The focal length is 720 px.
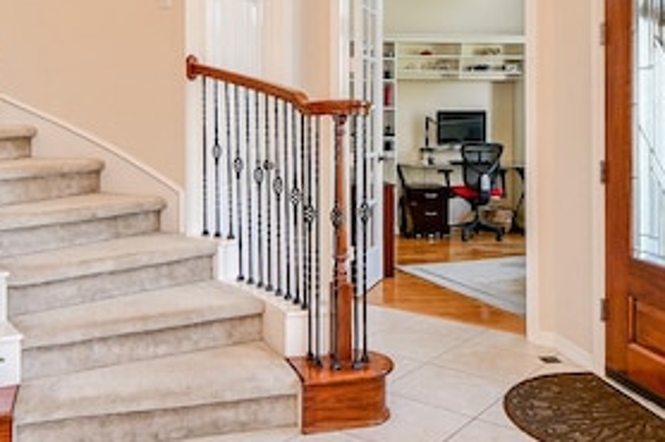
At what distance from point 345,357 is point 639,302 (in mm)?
1302

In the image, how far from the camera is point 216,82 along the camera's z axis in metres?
3.62

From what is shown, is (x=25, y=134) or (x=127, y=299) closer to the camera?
(x=127, y=299)

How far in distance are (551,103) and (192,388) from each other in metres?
2.29

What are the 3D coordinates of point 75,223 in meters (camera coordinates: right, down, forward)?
(-1.21, 0.00, 3.34)

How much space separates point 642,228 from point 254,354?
175 centimetres

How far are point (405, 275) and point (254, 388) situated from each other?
2.91 meters

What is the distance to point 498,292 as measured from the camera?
5130 mm

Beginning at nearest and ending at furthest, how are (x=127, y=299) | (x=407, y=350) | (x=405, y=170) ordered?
(x=127, y=299)
(x=407, y=350)
(x=405, y=170)

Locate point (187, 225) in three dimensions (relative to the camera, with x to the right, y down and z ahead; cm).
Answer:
(-76, 1, 372)

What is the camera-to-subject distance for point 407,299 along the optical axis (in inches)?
193

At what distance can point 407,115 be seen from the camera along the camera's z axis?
8156 mm

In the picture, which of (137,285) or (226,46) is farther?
(226,46)

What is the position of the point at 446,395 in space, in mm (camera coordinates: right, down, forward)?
(478, 729, 3272)

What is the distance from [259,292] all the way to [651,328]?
5.50 feet

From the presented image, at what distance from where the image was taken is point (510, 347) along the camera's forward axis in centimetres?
391

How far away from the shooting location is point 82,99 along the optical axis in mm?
3984

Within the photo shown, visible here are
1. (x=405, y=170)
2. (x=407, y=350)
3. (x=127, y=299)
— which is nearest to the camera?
(x=127, y=299)

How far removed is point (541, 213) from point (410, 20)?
15.1 ft

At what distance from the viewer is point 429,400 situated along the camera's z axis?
10.6 ft

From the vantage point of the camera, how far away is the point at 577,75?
3.56 m

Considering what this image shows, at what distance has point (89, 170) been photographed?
3848mm
